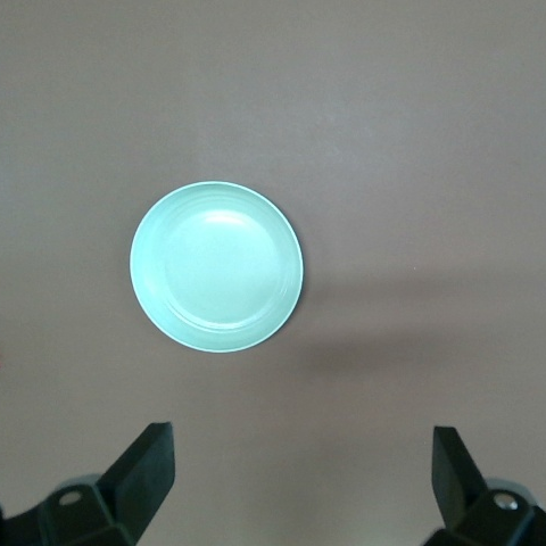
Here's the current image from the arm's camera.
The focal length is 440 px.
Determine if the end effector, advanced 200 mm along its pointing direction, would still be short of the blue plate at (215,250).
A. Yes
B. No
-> A
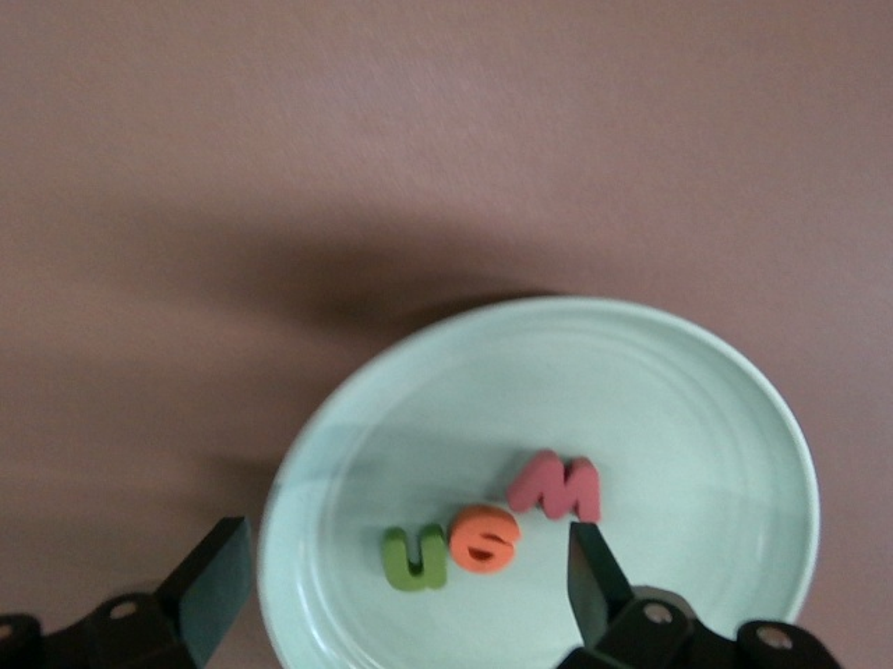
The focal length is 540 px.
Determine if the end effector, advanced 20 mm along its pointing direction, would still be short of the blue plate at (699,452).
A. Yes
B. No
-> A
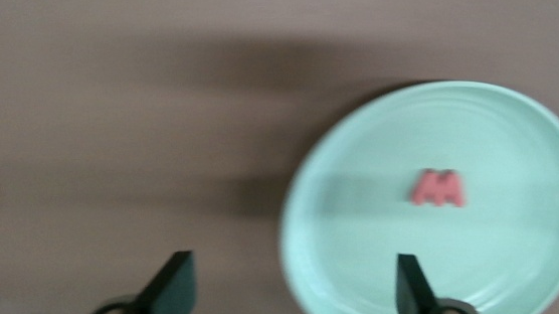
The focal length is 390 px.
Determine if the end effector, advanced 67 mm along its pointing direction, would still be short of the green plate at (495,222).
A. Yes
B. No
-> A
